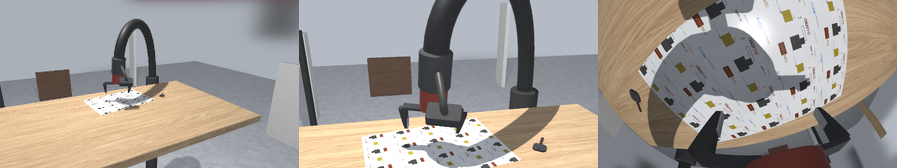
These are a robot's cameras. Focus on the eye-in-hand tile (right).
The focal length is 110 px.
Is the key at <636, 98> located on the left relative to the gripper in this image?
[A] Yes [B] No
[A]
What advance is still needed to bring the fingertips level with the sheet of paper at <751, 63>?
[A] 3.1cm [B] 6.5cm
[A]
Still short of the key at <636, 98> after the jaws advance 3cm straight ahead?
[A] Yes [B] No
[B]
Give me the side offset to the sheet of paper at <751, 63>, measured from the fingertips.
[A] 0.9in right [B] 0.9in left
[B]
